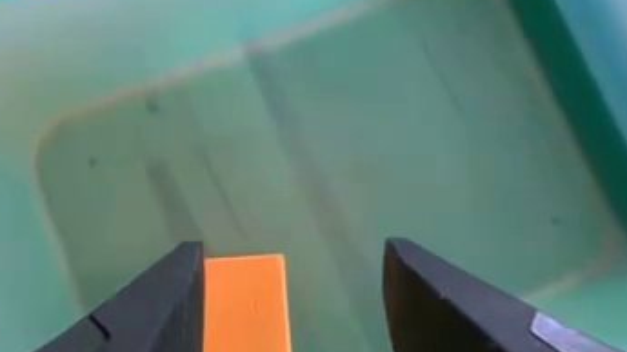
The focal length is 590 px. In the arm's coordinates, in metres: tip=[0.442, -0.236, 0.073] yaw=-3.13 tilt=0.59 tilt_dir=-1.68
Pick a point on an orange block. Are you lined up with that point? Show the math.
Orange block: at (246, 296)
Going straight down, the gripper lands at: (272, 274)
Gap right in the picture ≈ -0.007 m
Gap up in the picture ≈ -0.006 m
Picture right, in the arm's axes = (cos(yaw), sin(yaw)) = (cos(-3.13), sin(-3.13)) = (-1.000, -0.012)
Picture up, in the arm's axes = (-sin(yaw), cos(yaw)) = (0.012, -1.000)
Move = gap right · picture right + gap up · picture up = -0.007 · (-1.000, -0.012) + (-0.006) · (0.012, -1.000) = (0.007, 0.006) m
Target = tip + move = (0.442, -0.236) + (0.007, 0.006) = (0.449, -0.230) m
Length of the move = √(0.007² + 0.006²) = 0.009 m
Lined up (within 0.02 m)? 0.009 < 0.02, so yes
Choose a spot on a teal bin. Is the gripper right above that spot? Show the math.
Teal bin: at (440, 58)
Going straight down, the gripper lands at: (272, 274)
Gap right in the picture ≈ 0.062 m
Gap up in the picture ≈ 0.073 m
Picture right, in the arm's axes = (cos(yaw), sin(yaw)) = (cos(-3.13), sin(-3.13)) = (-1.000, -0.012)
Picture up, in the arm's axes = (-sin(yaw), cos(yaw)) = (0.012, -1.000)
Move = gap right · picture right + gap up · picture up = 0.062 · (-1.000, -0.012) + 0.073 · (0.012, -1.000) = (-0.061, -0.074) m
Target = tip + move = (0.442, -0.236) + (-0.061, -0.074) = (0.381, -0.310) m
Length of the move = √((-0.061)² + (-0.074)²) = 0.096 m
Lined up (within 0.02 m)? 0.096 ≥ 0.02, so no
